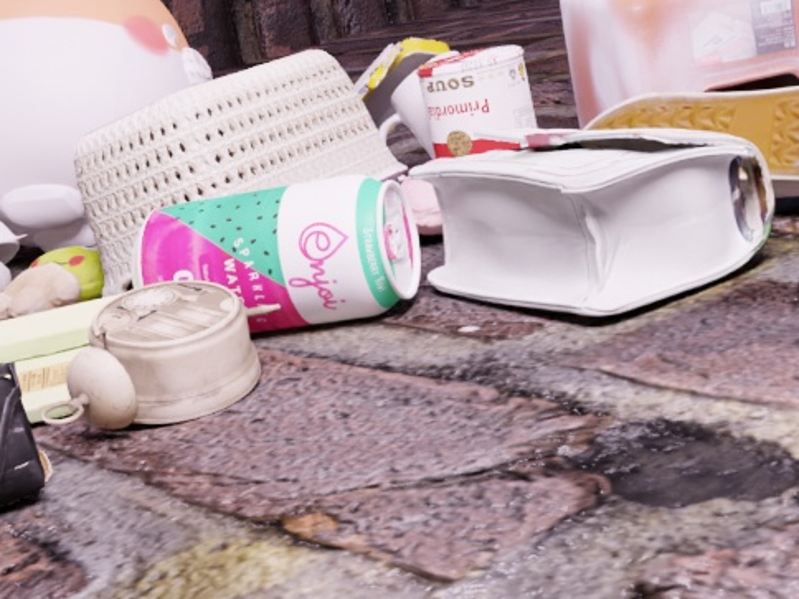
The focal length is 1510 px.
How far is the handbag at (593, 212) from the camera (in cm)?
90.8
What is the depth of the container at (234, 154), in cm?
112.8
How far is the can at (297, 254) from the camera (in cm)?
94.5
